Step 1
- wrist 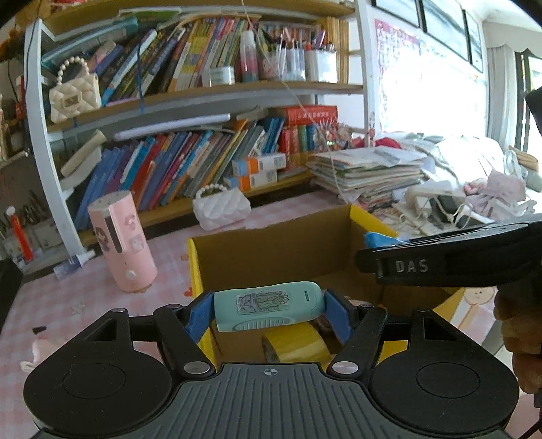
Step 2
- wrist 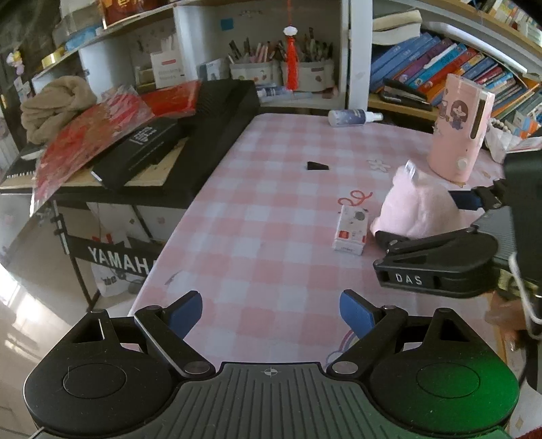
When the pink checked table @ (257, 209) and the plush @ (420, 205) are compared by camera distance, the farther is the pink checked table.
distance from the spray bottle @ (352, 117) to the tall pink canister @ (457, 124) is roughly two hundred thirteen millimetres
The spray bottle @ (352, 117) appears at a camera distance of four hundred thirty-five millimetres.
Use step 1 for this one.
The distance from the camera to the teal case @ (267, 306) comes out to one hundred twenty-eight millimetres.
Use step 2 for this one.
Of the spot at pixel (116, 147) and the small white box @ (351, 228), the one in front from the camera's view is the small white box @ (351, 228).
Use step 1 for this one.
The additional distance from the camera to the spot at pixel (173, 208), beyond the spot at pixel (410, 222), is ninety-seven millimetres.
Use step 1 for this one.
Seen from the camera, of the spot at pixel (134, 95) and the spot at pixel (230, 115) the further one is the spot at pixel (230, 115).
